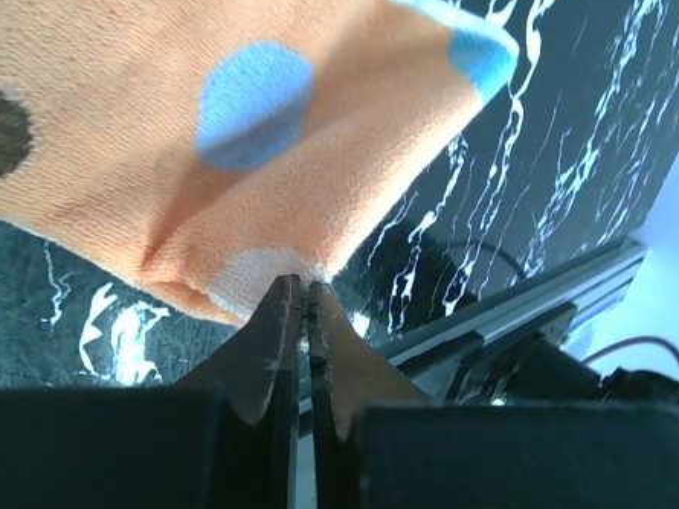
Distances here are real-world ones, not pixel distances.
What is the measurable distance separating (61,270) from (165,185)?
42 millimetres

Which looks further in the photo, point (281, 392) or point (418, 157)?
point (418, 157)

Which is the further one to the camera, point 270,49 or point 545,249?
point 545,249

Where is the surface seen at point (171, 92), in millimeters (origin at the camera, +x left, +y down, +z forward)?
(44, -43, 153)

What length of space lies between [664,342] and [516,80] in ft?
1.789

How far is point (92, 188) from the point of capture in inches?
5.86

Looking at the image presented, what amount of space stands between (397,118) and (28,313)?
0.400 feet

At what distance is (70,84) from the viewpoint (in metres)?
0.134

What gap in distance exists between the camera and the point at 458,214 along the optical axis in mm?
334

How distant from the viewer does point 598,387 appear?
0.468 meters

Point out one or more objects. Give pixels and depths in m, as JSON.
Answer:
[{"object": "orange towel", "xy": [115, 57], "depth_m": 0.138}]

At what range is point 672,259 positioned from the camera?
2.340 ft

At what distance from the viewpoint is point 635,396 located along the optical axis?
0.449 meters

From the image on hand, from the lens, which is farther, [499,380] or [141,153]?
[499,380]

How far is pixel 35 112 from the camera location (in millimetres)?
132

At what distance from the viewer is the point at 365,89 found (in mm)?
182

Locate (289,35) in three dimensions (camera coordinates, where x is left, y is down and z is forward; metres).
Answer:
(0.015, -0.064, 0.169)

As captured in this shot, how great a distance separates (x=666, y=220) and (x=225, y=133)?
0.677 m
